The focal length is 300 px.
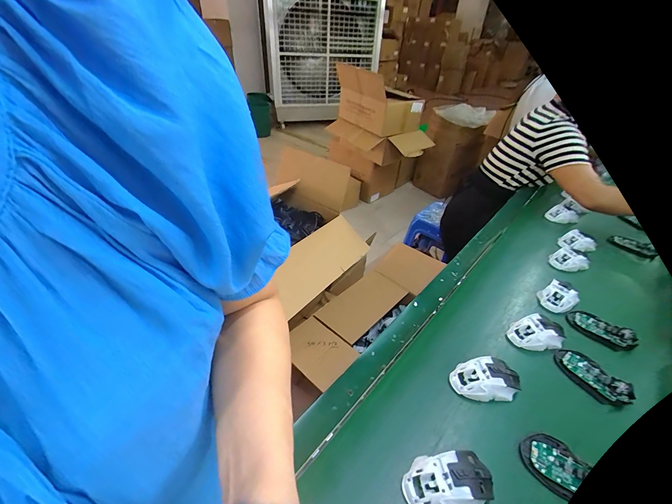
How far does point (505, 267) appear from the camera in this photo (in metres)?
0.796

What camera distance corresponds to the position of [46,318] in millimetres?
118

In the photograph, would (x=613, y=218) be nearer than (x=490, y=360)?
No

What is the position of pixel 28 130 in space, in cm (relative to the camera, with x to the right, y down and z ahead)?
(-11.1, -4.4, 10.9)

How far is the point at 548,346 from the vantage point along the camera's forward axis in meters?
0.576

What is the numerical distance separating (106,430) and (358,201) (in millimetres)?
2146

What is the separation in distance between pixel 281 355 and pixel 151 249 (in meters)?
0.154

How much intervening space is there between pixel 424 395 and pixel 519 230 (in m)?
0.653

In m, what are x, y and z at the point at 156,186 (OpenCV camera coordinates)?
(-0.083, -0.030, 0.140)

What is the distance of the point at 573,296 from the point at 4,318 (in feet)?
2.733

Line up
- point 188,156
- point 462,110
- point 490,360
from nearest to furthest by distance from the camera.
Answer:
point 188,156 → point 490,360 → point 462,110

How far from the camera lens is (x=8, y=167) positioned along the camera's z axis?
0.351 feet

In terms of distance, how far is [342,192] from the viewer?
3.700 ft

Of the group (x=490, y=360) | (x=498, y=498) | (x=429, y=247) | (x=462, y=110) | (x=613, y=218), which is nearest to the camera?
(x=498, y=498)

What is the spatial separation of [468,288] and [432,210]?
2.767 feet

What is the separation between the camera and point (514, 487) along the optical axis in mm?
405

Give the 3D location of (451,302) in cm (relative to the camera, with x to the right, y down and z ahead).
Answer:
(25.8, 11.3, 67.6)

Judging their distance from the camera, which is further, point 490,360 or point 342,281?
point 342,281

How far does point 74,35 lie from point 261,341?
8.49 inches

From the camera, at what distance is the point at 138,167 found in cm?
13.5

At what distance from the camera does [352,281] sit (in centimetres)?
145.9

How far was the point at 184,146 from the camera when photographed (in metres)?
0.134
